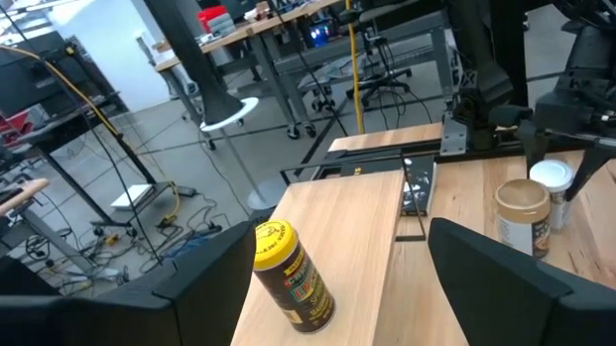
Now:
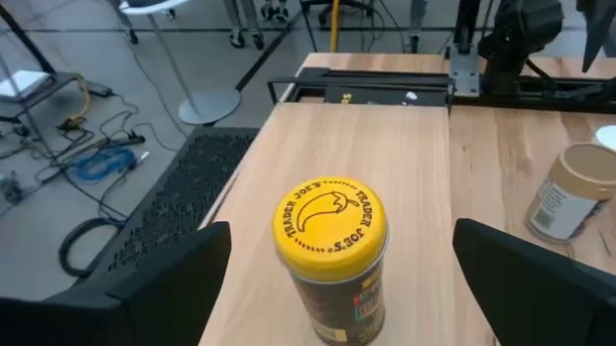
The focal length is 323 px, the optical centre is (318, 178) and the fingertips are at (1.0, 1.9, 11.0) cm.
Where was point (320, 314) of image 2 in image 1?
[276, 299]
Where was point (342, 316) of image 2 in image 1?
[287, 299]
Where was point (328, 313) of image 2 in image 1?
[279, 297]
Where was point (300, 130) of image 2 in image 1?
[301, 202]
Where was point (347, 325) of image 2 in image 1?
[295, 308]
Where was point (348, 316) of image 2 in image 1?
[291, 299]
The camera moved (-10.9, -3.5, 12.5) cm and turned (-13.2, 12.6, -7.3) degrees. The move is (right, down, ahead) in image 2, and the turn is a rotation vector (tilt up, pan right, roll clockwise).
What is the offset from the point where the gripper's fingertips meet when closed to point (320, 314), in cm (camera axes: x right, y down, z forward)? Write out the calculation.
In image 1: (276, 299)
Lens distortion: small
Corrected for the turn = (276, 299) rotated by (13.2, -12.6, 7.3) degrees = (194, 213)
Disparity in x = 194 - 320 = -126 px
Pixels from centre = 194 - 318 = -124 px
Depth = (focal length * move right - pixels from centre * move ahead) / disparity = (323 * (-10.9) - (-124) * 12.5) / (-126) = (-3520.7 - (-1550)) / (-126) = -1970.7 / (-126) = 15.6 cm
Right of the camera = (x - centre x) * depth / focal length = (320 - 318) * 15.6 / 323 = 0.1 cm
Down from the camera = (y - centre y) * depth / focal length = (314 - 178) * 15.6 / 323 = 6.6 cm
From the fingertips = (right, down, depth) - fingertips = (0.1, 6.6, 15.6) - (1.0, 1.9, 11.0) = (-0.9, 4.7, 4.6) cm
Between the fingers? no
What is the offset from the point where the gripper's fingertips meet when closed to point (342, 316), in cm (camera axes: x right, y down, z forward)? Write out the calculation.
In image 1: (287, 299)
Lens distortion: small
Corrected for the turn = (287, 299) rotated by (13.2, -12.6, 7.3) degrees = (206, 214)
Disparity in x = 206 - 342 = -136 px
Pixels from centre = 206 - 318 = -112 px
Depth = (focal length * move right - pixels from centre * move ahead) / disparity = (323 * (-10.9) - (-112) * 12.5) / (-136) = (-3520.7 - (-1400)) / (-136) = -2120.7 / (-136) = 15.6 cm
Right of the camera = (x - centre x) * depth / focal length = (342 - 318) * 15.6 / 323 = 1.2 cm
Down from the camera = (y - centre y) * depth / focal length = (316 - 178) * 15.6 / 323 = 6.7 cm
From the fingertips = (right, down, depth) - fingertips = (1.2, 6.7, 15.6) - (1.0, 1.9, 11.0) = (0.2, 4.8, 4.6) cm
Between the fingers? no
